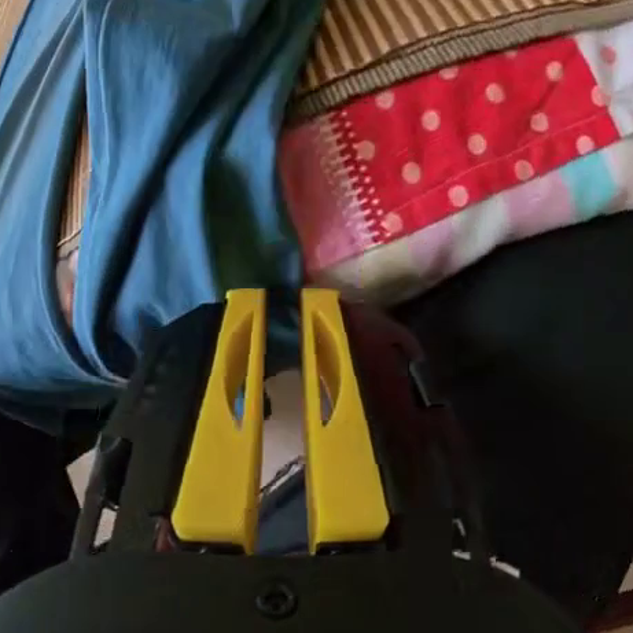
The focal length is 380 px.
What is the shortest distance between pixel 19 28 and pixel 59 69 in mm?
276

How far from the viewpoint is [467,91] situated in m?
0.140

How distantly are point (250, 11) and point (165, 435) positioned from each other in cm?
17.7

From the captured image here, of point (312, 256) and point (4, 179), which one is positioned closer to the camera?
point (312, 256)

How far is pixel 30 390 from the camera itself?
0.919 ft

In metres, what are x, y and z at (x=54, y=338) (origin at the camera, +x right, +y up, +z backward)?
(-0.176, -0.016, -0.220)

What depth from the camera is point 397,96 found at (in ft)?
0.488

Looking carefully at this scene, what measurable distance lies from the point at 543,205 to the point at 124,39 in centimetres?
20.6

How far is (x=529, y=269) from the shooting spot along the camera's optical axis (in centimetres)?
16.0

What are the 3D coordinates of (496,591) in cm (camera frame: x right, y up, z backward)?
(2.8, -4.1, -4.7)

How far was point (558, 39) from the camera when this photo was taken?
0.400ft

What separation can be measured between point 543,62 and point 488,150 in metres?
0.049

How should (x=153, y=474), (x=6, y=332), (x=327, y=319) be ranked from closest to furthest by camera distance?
(x=153, y=474) → (x=327, y=319) → (x=6, y=332)

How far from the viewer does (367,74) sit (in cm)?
14.8

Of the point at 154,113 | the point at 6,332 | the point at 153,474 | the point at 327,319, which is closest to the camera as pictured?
the point at 153,474

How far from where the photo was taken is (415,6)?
0.456 feet

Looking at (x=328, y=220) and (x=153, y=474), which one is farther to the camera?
(x=328, y=220)

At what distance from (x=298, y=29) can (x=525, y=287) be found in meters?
0.158

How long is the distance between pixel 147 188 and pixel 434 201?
12.9cm

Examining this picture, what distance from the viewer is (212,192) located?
157 millimetres

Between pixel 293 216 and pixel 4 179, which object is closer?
pixel 293 216

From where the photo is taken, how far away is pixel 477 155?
0.480 feet

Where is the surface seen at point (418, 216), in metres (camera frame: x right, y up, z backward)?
(0.045, 0.043, -0.162)
